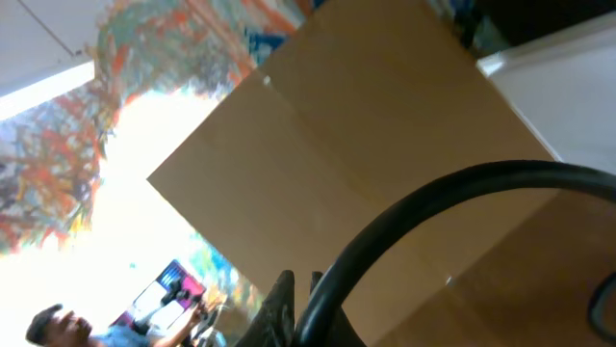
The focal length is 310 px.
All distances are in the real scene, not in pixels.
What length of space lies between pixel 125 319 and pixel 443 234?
2.527 m

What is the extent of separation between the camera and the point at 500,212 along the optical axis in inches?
31.60

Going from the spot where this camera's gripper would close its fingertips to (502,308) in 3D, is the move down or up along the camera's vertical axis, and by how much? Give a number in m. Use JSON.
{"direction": "down", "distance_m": 0.261}

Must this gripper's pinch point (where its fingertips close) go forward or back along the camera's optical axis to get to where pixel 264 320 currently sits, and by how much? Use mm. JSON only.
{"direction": "back", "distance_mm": 31}

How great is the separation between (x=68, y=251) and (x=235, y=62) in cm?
192.6

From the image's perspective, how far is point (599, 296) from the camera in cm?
55.7

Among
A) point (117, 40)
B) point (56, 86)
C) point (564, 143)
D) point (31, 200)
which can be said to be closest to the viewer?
point (564, 143)

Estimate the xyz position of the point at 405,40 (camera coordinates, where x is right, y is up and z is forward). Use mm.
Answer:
(237, 313, 734)

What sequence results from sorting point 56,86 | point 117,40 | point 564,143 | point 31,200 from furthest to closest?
point 31,200 → point 117,40 → point 56,86 → point 564,143

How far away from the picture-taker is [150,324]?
212.4cm

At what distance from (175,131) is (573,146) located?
2.193m

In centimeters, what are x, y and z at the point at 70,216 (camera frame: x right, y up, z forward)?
(-177.8, -33.0, 234.6)

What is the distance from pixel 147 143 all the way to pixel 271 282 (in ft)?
6.024

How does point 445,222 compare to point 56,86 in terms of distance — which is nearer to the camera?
point 445,222

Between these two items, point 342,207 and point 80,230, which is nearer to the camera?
point 342,207

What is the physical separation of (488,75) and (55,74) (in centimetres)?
222.0

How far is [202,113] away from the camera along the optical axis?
222.4 centimetres

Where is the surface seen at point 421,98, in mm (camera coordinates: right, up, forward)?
(281, 180, 757)

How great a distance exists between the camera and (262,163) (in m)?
0.789

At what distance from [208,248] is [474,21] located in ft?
7.214

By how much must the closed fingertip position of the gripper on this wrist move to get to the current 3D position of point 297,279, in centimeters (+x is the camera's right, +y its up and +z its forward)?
(-1.9, -25.1, 74.6)

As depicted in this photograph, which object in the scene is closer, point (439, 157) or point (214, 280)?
point (439, 157)

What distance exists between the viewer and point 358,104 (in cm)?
76.0

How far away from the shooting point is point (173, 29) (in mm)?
2141

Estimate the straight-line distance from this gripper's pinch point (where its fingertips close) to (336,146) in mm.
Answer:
695

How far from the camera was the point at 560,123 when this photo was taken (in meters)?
0.686

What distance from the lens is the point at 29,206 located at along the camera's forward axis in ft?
7.658
